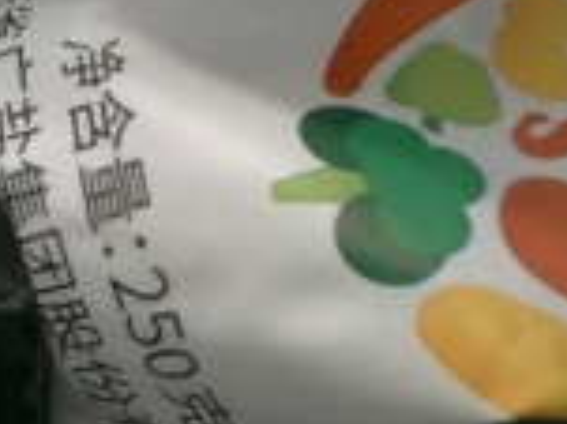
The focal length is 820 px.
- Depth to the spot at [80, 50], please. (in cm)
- Around 7.7 centimetres.
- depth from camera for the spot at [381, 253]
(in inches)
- I'd estimate 2.8 inches.
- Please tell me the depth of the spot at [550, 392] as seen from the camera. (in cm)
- I'd estimate 7.2 centimetres.
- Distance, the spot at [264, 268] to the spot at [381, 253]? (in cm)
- approx 1.0 centimetres
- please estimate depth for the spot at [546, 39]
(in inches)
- Depth: 3.2 inches.
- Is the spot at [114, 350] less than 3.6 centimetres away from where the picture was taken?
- No.
